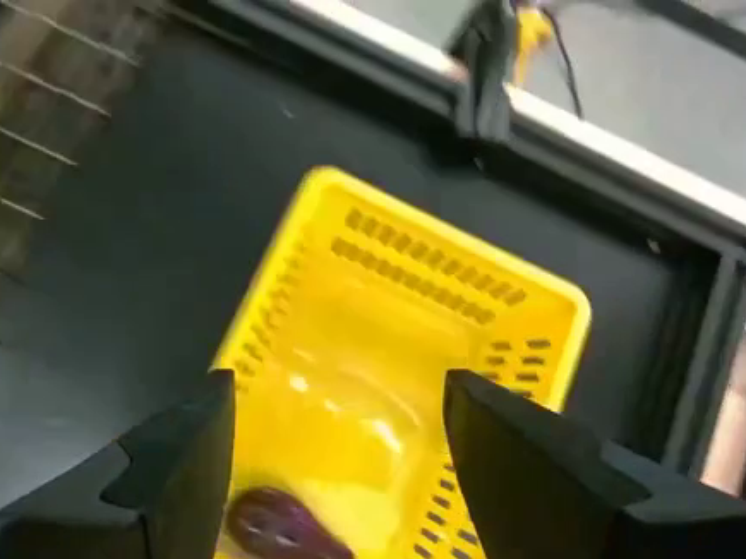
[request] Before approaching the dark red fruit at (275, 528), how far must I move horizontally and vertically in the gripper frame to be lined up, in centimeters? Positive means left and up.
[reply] [2.0, -10.0]
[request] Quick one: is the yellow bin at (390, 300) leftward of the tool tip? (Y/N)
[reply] N.
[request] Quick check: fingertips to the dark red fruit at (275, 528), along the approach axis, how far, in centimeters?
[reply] 7.5
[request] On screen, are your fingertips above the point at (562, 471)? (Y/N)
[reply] Y.
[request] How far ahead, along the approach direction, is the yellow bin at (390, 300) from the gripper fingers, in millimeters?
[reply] 141
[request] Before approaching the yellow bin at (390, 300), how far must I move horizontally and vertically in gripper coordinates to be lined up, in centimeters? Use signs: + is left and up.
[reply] [-2.9, -3.1]
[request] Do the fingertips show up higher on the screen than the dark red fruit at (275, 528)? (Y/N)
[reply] Y.
